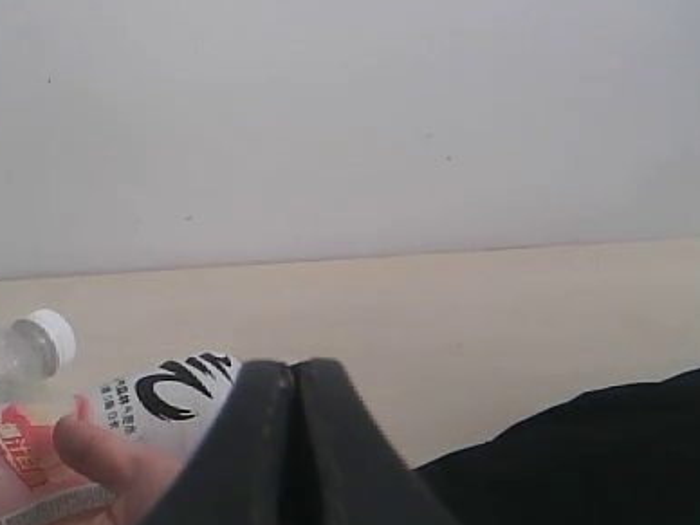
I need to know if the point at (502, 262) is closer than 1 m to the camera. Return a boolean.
True

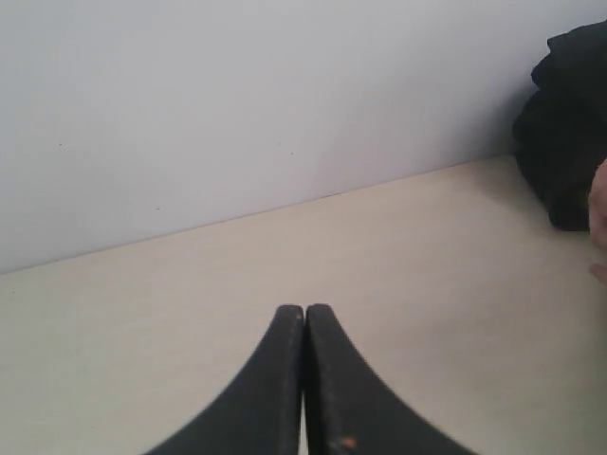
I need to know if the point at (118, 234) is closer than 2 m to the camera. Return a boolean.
True

